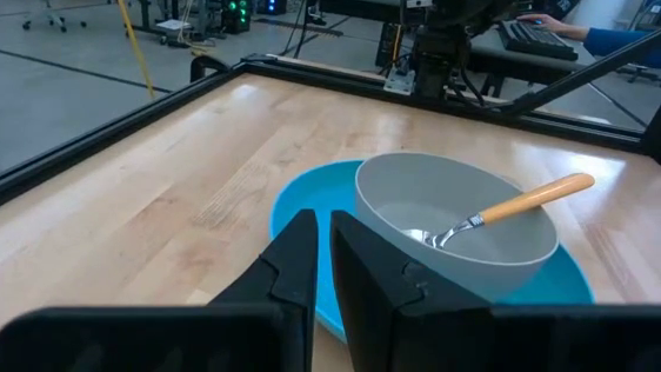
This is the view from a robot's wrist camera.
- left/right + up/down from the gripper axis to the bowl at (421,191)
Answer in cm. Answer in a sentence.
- To center the bowl at (421,191) on the tool axis, the gripper moves 11.9 cm to the right and 9.8 cm down.
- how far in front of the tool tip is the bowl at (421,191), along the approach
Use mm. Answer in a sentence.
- Along the gripper's pointing direction, the bowl at (421,191) lies ahead of the fingertips by 247 mm.
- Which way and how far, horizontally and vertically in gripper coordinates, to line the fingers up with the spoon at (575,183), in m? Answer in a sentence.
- The sideways and vertical offset from the gripper's axis to the spoon at (575,183) is 0.222 m to the right and 0.064 m down.
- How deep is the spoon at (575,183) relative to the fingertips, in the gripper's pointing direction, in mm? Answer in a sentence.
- For the fingertips to be even with the spoon at (575,183), the arm must advance 188 mm.
